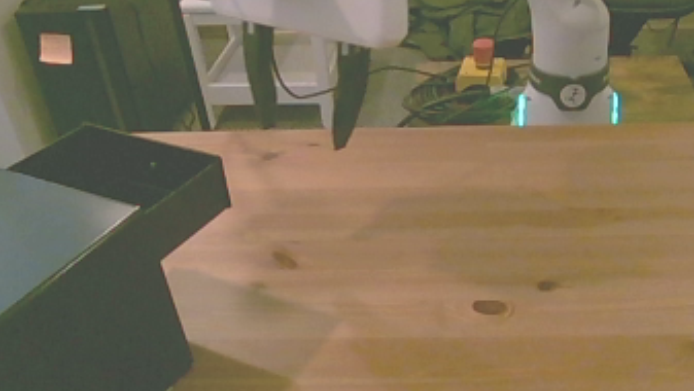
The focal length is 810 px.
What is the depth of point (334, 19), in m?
0.655
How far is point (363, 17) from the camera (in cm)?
63.9
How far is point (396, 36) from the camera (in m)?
0.643
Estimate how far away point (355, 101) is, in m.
0.696
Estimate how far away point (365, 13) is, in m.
0.637
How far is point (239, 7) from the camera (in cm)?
70.6
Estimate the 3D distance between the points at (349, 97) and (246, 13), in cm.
12.1
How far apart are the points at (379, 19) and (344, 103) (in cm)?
8.7
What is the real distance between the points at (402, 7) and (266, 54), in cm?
15.2
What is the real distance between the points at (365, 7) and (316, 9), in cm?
5.1
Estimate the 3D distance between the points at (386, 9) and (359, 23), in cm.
2.9
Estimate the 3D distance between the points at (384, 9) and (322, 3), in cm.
6.2
